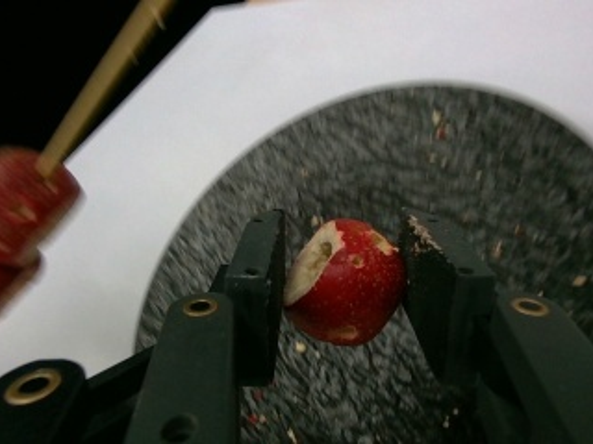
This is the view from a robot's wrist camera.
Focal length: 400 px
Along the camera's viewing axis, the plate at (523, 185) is 146 millimetres out.
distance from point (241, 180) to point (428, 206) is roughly 111 millimetres
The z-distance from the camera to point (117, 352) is 236 millimetres.
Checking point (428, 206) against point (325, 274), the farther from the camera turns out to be point (428, 206).
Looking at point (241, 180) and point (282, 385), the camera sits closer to point (282, 385).
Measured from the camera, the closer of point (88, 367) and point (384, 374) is point (384, 374).
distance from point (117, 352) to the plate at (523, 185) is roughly 226 millimetres
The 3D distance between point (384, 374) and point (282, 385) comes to 42 millimetres.
